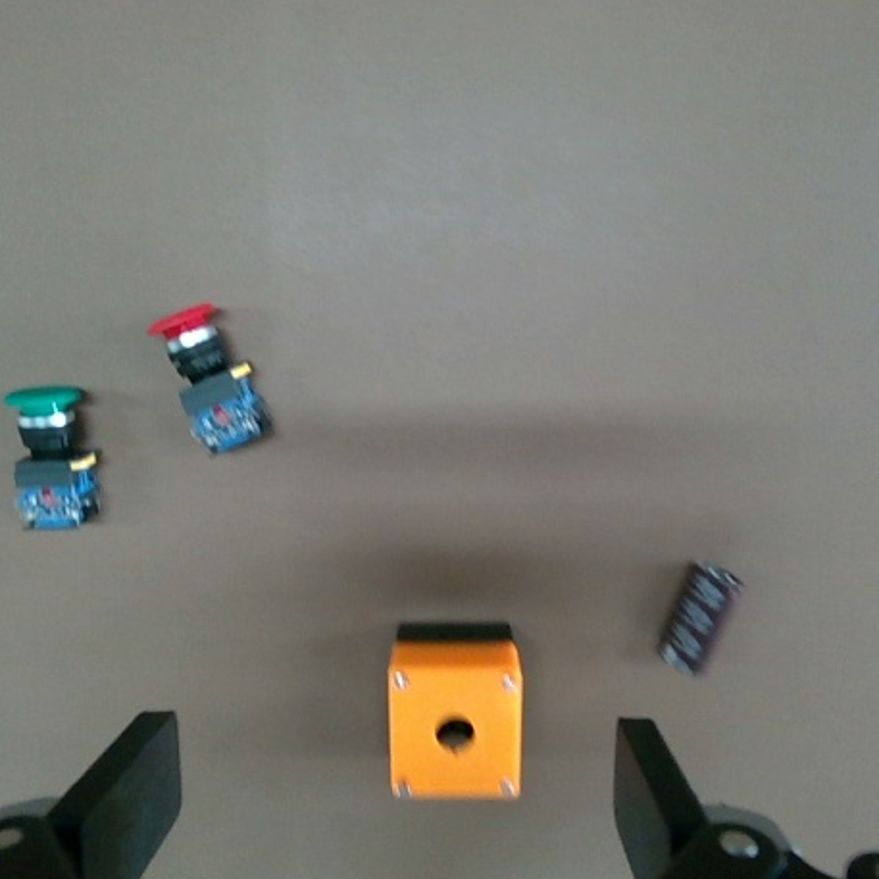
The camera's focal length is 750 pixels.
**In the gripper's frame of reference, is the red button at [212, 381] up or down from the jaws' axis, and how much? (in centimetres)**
The up/down offset of the red button at [212, 381] from the tool axis, in the gripper's own frame, is 7.6 centimetres up.

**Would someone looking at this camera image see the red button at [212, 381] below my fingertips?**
No.

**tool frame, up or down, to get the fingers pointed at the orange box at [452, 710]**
For pointing at the orange box at [452, 710], the required vertical shift in the gripper's own frame is down.

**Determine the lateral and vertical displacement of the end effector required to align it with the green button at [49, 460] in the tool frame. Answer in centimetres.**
Shift 21.1 centimetres to the left and 3.3 centimetres up.

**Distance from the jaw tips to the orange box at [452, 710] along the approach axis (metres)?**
The orange box at [452, 710]: 0.235 metres.

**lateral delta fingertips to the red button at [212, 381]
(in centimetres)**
It comes to 11.7 centimetres to the left.

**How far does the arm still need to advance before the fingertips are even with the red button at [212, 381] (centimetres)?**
That'd be 25.1 centimetres.

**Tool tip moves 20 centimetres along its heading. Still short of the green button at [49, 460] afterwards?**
yes

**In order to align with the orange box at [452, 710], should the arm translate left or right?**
Should be right.

